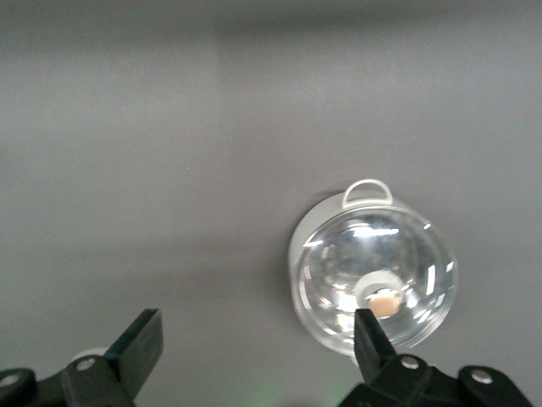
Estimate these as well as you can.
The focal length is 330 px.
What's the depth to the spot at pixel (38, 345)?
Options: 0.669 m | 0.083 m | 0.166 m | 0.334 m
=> 0.669 m
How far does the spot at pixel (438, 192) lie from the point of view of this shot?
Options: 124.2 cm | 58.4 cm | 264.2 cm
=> 58.4 cm
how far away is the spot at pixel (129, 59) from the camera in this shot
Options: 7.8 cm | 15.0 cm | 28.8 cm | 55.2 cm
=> 55.2 cm
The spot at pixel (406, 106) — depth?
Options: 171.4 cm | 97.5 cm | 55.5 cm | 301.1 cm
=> 55.5 cm
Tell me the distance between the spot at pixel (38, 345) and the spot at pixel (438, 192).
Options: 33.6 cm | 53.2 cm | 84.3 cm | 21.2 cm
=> 84.3 cm
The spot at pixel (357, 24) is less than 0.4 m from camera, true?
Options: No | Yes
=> No
